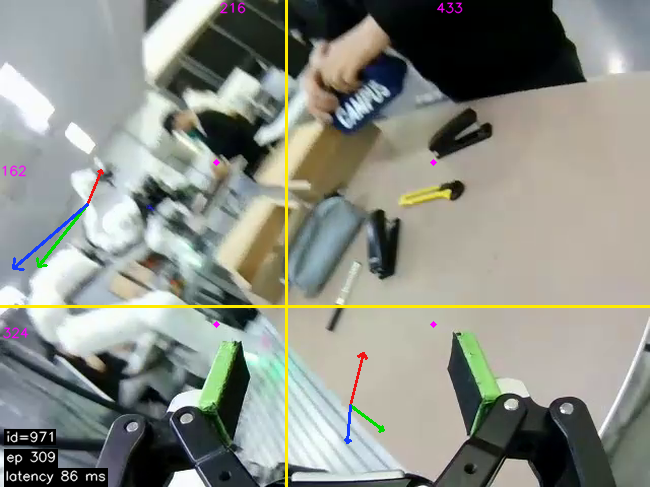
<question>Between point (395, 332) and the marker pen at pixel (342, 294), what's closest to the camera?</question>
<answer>Point (395, 332).</answer>
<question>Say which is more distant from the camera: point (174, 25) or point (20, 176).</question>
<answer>Point (174, 25).</answer>
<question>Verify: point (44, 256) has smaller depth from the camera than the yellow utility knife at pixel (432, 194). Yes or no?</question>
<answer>No.</answer>
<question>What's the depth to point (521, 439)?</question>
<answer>0.083 m.</answer>
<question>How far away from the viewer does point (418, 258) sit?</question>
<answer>0.567 m.</answer>
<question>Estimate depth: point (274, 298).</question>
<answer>0.871 m.</answer>
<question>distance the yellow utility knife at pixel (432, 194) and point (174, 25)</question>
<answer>5.937 m.</answer>
